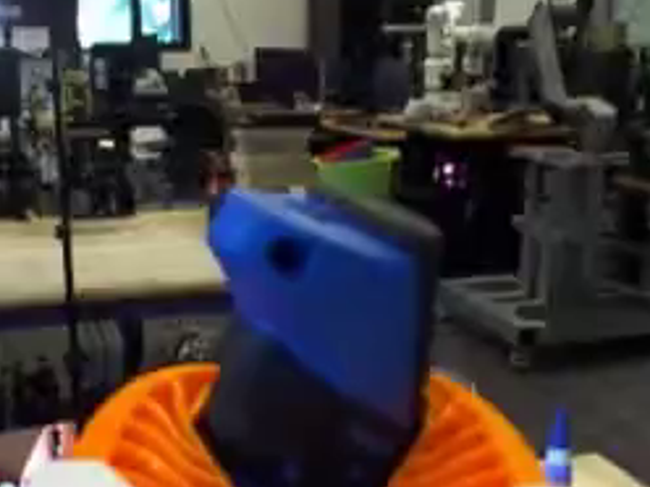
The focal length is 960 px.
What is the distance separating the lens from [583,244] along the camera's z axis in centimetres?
415.0

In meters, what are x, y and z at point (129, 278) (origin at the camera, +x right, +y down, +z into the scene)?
(-0.448, 0.082, 2.182)

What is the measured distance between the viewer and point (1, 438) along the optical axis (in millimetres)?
1181

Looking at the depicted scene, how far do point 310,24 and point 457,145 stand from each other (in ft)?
6.06

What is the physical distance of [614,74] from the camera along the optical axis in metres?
4.71

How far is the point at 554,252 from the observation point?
4.15 meters

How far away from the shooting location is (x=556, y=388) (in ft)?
12.19

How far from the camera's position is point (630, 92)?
4774 millimetres

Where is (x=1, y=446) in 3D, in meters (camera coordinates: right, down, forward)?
(-0.402, 0.252, 1.162)

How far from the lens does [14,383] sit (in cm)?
280.8

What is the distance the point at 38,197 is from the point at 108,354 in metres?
0.53

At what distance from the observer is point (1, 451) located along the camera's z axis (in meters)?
1.14

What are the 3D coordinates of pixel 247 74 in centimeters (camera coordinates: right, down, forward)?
(-43.1, -92.7, 536.5)

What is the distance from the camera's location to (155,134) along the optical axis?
4.63 meters

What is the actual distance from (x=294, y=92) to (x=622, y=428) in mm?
2646
